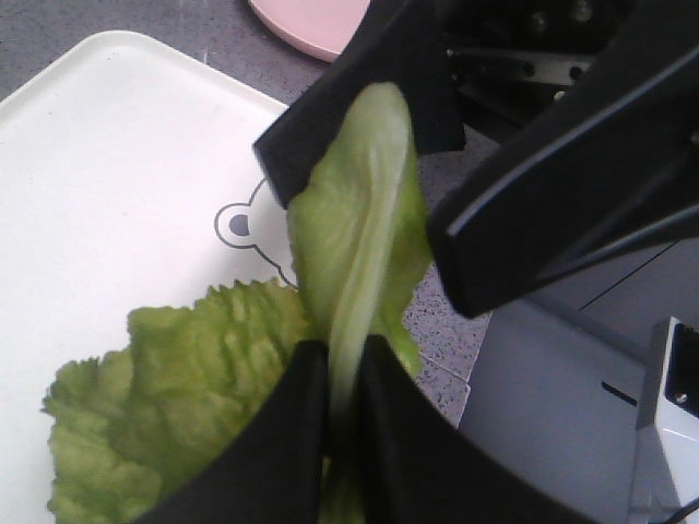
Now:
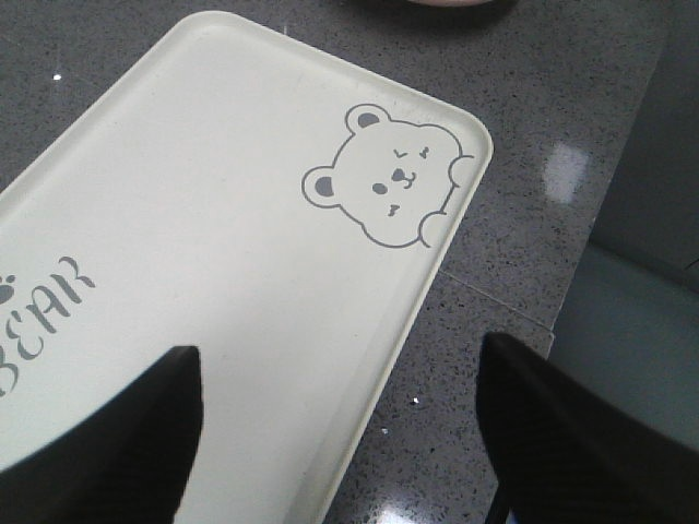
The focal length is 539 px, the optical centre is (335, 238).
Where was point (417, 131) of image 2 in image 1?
hidden
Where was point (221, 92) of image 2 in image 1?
[128, 117]
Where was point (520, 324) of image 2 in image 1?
[437, 376]
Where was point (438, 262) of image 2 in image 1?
hidden
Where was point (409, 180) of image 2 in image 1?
hidden
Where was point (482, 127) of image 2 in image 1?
hidden
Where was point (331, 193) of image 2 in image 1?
[246, 233]
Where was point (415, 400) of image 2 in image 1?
hidden
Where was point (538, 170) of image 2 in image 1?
hidden
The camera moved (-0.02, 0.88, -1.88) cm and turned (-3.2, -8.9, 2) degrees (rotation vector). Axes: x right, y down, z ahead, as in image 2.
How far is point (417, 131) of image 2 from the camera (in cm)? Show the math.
In image 1: hidden, so can't triangulate
Depth by eye: about 40.5 cm
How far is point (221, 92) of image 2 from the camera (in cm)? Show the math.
In image 1: (128, 117)
Lens distortion: small
Without the rotation = (128, 117) rotated by (3.2, 8.9, -2) degrees = (213, 97)
Disparity in x = 213 - 221 = -8 px, too small to triangulate
Depth by eye: about 41.1 cm
